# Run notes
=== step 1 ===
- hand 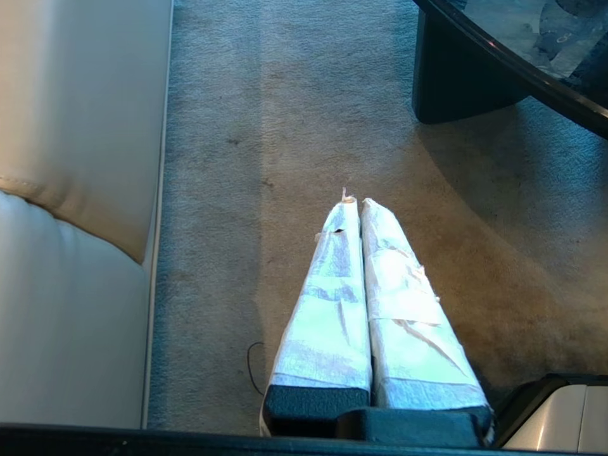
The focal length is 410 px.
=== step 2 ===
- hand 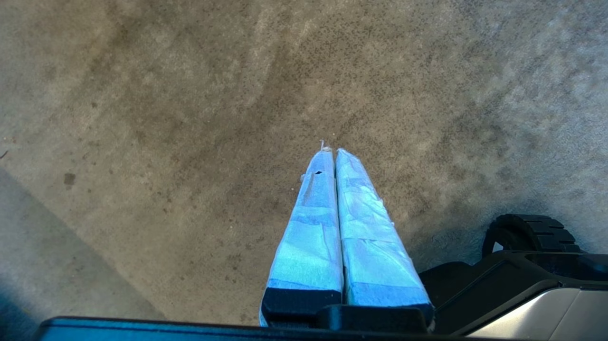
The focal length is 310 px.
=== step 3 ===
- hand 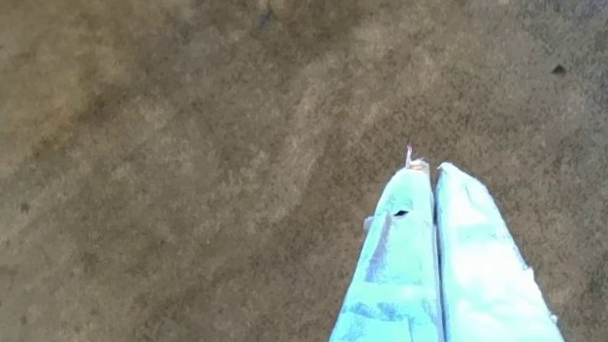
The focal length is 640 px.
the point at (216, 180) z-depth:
66.1 centimeters.
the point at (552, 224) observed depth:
62.0 centimeters.
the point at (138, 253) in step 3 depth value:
64.9 centimeters.
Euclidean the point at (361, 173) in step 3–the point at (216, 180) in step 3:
14.8 centimeters.
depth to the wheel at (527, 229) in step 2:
43.7 centimeters.
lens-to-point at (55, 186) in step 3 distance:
67.5 centimeters.
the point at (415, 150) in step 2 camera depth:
50.8 centimeters.
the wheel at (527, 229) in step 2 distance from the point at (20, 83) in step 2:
81.7 centimeters.
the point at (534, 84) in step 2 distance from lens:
48.3 centimeters.
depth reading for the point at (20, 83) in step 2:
49.7 centimeters.
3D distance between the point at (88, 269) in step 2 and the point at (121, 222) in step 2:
11.9 centimeters.
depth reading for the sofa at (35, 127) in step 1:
32.7 centimeters.
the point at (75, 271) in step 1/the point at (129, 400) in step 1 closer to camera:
The point at (75, 271) in step 1.
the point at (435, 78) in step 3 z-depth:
66.8 centimeters.
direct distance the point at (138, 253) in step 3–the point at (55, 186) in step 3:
11.4 centimeters.
